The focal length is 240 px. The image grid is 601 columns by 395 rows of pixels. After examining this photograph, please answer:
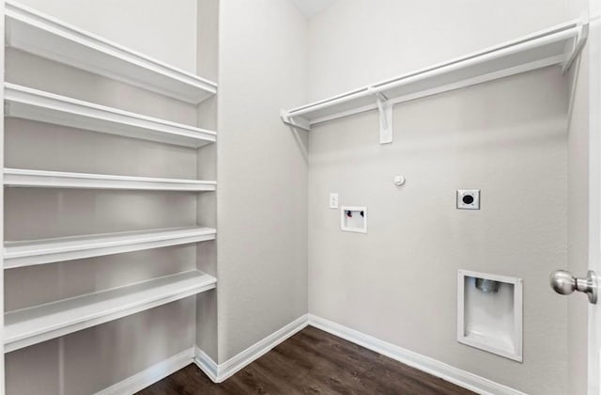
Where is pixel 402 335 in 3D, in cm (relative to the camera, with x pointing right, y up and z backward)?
(71, -96, -170)

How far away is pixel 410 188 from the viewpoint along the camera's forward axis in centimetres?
166

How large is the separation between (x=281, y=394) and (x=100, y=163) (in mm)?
1676

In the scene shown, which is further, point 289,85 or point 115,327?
point 289,85

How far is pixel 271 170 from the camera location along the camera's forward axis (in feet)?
6.23

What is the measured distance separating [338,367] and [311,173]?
59.2 inches

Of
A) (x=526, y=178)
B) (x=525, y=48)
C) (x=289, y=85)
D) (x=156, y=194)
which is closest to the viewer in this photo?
(x=525, y=48)

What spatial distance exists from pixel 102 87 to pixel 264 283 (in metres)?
1.57

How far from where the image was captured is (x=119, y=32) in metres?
1.39

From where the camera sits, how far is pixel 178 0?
5.36ft

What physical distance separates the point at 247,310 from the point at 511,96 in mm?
2081

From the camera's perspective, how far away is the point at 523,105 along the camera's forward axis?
129cm

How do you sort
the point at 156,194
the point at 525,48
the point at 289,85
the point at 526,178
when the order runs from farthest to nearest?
the point at 289,85, the point at 156,194, the point at 526,178, the point at 525,48

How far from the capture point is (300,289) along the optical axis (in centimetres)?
216

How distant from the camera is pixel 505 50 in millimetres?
1134

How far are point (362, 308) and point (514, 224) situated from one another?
1145 millimetres

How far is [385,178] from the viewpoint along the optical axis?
5.81 ft

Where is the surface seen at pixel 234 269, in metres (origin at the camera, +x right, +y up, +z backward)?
(-0.45, -0.49, -1.64)

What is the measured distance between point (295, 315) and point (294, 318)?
0.02 m

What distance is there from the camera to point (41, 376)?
3.82 feet

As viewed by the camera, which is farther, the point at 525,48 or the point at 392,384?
the point at 392,384

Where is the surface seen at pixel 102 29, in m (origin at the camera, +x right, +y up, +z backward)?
(-1.09, 0.92, -1.33)
